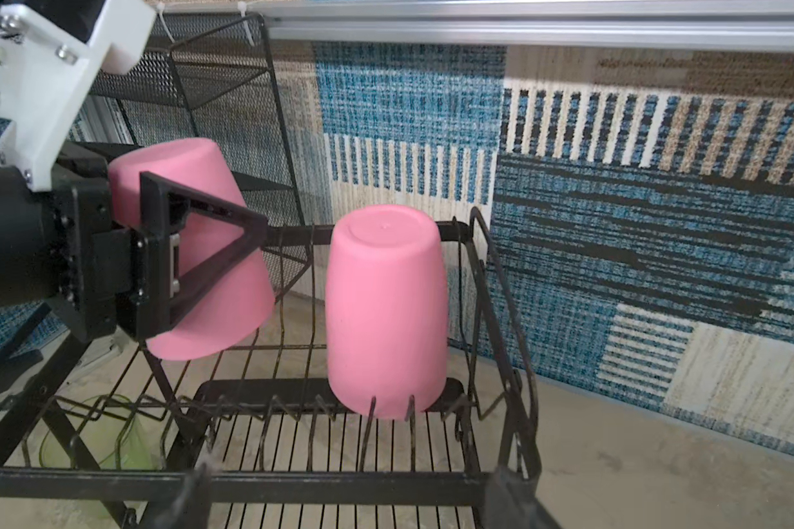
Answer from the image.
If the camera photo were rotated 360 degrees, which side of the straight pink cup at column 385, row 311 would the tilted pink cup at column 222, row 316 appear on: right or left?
Left.

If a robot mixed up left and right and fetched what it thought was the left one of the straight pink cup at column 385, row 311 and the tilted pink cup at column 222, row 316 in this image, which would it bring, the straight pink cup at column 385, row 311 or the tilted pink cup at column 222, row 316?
The straight pink cup.

